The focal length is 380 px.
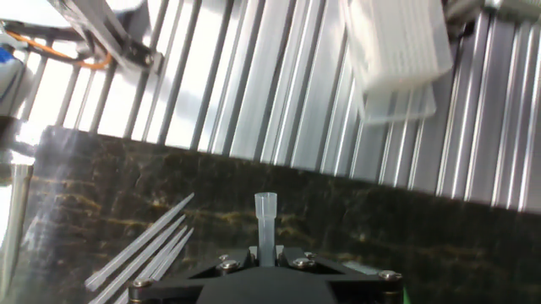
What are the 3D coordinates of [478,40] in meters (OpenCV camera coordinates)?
(0.287, -0.152, 0.539)

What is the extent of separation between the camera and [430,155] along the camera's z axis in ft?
1.666

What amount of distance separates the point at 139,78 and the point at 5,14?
172 millimetres

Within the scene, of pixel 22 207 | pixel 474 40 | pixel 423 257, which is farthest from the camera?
pixel 474 40

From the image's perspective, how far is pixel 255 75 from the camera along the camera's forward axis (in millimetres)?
494

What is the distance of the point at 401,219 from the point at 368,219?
0.045 metres

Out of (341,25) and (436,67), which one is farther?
(341,25)

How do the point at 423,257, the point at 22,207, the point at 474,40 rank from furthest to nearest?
the point at 474,40 → the point at 423,257 → the point at 22,207

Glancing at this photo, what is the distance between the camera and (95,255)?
44.1 centimetres

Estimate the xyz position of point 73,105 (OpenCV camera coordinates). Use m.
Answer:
(-0.241, -0.051, 0.461)

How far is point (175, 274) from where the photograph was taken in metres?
0.448

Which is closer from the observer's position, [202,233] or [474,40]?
[202,233]

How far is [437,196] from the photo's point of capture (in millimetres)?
501

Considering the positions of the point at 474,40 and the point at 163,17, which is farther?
the point at 474,40

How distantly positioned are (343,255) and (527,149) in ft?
0.972

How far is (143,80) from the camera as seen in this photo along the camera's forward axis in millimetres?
476

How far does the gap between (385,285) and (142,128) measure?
1.328 feet

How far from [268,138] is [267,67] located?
0.308 ft

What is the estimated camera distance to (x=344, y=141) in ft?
1.629

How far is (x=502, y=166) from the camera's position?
518 mm

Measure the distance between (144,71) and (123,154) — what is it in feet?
0.340

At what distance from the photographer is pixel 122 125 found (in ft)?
1.526

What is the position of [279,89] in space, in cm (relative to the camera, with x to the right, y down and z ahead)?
(0.8, -7.7, 49.5)
